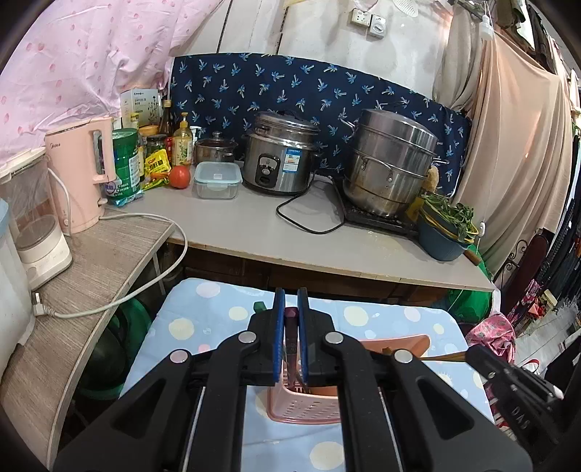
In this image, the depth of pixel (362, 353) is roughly 6.6 centimetres.
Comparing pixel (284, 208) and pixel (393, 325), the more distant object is pixel (284, 208).
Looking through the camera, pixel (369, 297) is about 70.5 centimetres away.
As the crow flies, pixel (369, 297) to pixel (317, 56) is 104.3 centimetres.
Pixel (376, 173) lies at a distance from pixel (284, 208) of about 30.1 centimetres.
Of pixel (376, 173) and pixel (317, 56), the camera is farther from pixel (317, 56).
